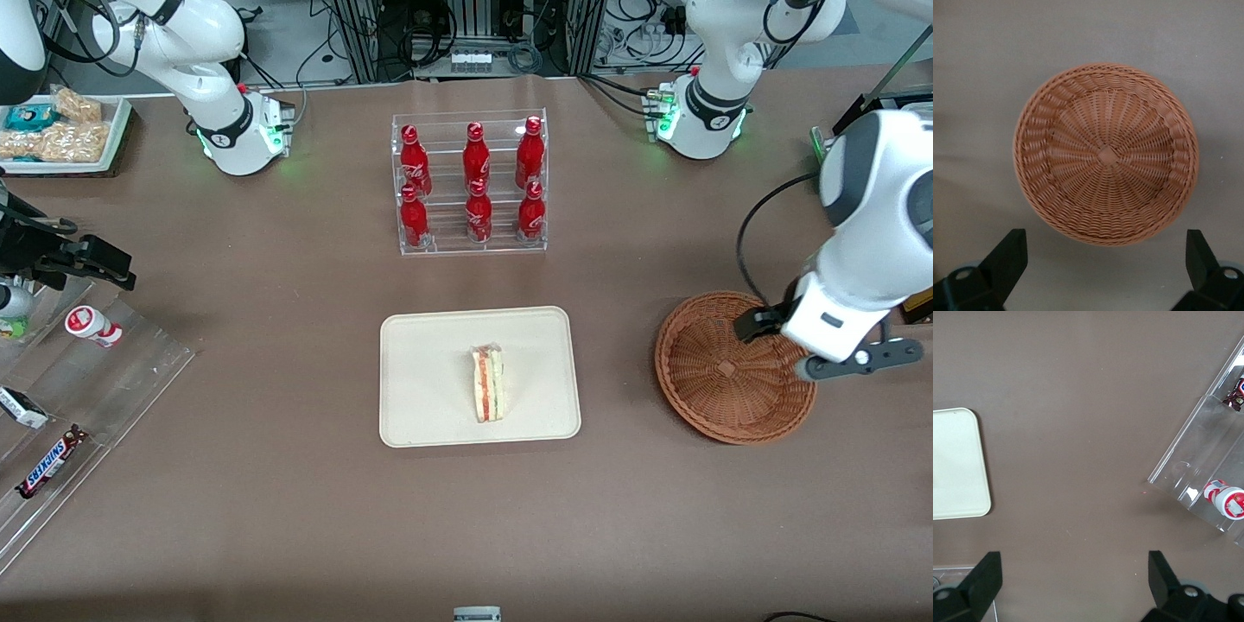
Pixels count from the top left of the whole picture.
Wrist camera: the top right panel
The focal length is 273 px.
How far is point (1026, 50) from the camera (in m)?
0.46
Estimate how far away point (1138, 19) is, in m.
0.43
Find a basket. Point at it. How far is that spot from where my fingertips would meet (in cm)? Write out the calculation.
Where the fingertips would meet: at (1108, 233), depth ≈ 16.3 cm
Basket: at (1029, 149), depth ≈ 44.9 cm
Forward = object depth − fingertip depth = 44.9 − 16.3 = 28.6 cm
Right of the fingertips ≈ -15.3 cm
Down from the fingertips ≈ -4.7 cm
Distance = √(forward² + right² + down²) = √(28.6² + (-15.3)² + (-4.7)²) = 32.8 cm
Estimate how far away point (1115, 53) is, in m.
0.44
